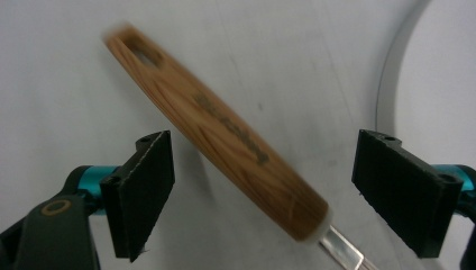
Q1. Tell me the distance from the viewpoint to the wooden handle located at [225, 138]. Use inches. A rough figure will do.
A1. 4in.

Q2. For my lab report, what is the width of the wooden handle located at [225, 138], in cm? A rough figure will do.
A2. 2cm.

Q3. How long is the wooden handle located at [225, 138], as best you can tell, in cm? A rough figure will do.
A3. 12cm.

